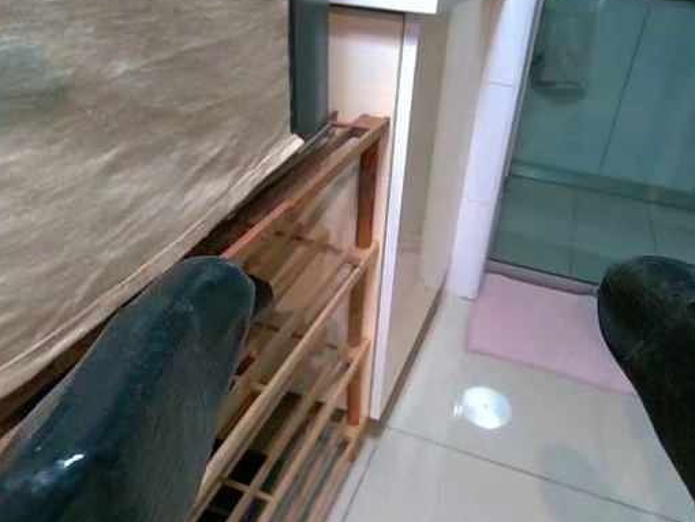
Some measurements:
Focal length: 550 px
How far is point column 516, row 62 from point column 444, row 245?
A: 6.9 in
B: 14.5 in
B

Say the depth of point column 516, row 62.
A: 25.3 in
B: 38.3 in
B

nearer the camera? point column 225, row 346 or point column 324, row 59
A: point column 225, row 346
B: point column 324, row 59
A

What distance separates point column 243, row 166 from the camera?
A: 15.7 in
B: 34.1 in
A

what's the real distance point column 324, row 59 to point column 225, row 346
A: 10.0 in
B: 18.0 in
B

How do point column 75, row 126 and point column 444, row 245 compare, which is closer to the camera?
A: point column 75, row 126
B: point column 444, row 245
A

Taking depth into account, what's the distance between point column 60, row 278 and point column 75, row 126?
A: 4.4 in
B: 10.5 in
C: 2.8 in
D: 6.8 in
C

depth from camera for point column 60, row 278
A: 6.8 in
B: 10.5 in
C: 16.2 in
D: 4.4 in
B

